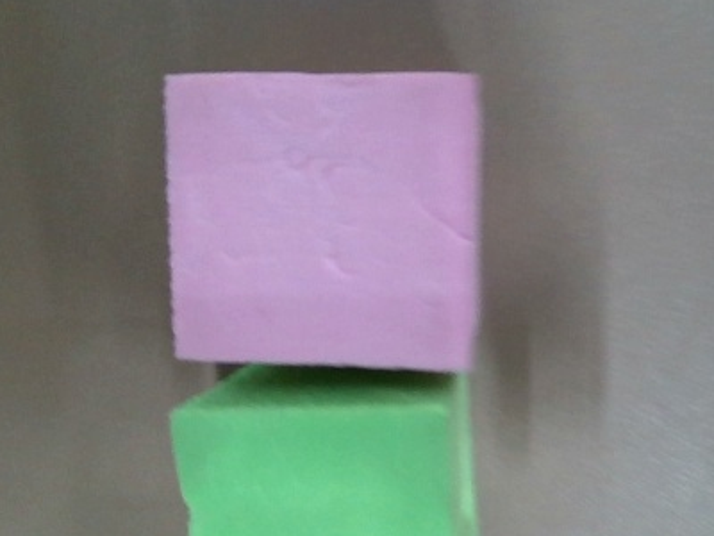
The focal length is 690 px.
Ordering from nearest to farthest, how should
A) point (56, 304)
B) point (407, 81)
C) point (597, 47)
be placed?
1. point (407, 81)
2. point (597, 47)
3. point (56, 304)

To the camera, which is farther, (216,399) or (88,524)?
(88,524)

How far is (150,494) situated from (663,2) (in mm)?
205

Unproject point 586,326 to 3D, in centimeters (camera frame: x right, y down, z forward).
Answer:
(6.3, 1.6, 18.6)

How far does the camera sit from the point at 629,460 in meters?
0.19

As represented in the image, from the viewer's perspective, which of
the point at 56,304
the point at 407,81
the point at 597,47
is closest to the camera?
the point at 407,81

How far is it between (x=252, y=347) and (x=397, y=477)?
4.0 cm

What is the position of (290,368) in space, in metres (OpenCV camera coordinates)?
(-0.015, 0.024, 0.164)

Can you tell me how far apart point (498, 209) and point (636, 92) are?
0.05 meters

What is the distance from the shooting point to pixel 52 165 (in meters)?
0.22

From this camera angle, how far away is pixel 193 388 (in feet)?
0.70

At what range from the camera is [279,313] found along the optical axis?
5.60 inches

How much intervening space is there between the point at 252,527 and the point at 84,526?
0.362 feet

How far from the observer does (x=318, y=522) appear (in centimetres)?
13.8

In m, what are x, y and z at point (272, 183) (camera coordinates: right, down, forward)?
(-0.017, -0.017, 0.140)

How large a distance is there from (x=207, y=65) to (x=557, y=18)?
9.8 cm

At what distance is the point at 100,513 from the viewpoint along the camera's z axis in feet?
0.73

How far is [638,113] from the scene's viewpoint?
17.9cm

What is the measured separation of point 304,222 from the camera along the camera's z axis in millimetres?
140

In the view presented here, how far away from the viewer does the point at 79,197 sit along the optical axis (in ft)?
0.70

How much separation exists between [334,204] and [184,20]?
9.8 cm

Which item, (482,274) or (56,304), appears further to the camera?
(56,304)

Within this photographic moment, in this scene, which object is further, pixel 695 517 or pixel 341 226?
pixel 695 517
